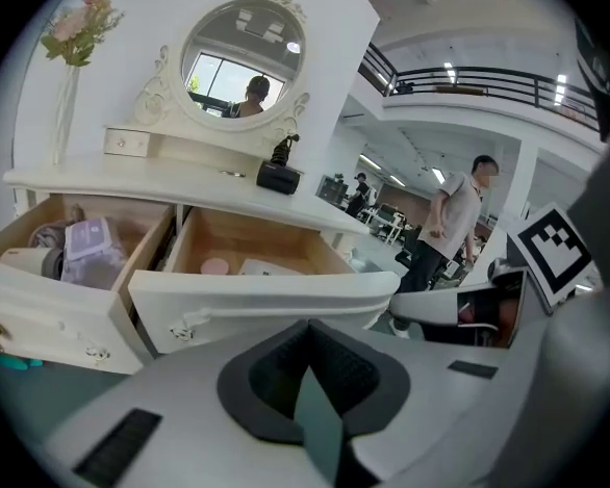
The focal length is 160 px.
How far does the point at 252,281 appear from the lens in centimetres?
14.7

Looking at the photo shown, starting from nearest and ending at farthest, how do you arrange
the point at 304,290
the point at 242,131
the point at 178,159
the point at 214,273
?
the point at 304,290 < the point at 214,273 < the point at 178,159 < the point at 242,131

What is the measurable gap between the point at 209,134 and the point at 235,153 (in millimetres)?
149

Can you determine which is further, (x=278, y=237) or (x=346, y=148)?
(x=346, y=148)

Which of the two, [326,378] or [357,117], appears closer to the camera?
[326,378]

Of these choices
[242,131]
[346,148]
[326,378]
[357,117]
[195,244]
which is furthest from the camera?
[346,148]

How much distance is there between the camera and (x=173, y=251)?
162mm

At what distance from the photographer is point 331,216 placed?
413 millimetres

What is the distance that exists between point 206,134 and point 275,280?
602 mm

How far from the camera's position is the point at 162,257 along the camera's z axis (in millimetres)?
207

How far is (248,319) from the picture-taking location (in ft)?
0.46

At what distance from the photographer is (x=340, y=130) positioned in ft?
10.81

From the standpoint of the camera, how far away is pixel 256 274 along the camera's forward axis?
0.30 m

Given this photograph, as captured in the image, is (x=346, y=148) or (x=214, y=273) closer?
(x=214, y=273)

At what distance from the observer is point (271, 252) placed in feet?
1.31

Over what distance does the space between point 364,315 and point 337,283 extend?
7.7 cm

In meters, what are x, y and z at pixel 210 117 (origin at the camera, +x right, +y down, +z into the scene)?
(-0.331, -0.442, 0.407)

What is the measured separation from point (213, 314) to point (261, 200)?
0.24m

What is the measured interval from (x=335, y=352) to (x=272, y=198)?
0.34m

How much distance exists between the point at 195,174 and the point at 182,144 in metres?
0.25

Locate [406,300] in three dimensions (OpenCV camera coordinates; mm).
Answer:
(96, 54, 130)

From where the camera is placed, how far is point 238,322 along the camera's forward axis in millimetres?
138

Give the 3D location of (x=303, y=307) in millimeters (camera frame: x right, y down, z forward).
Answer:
(-2, 69, 164)
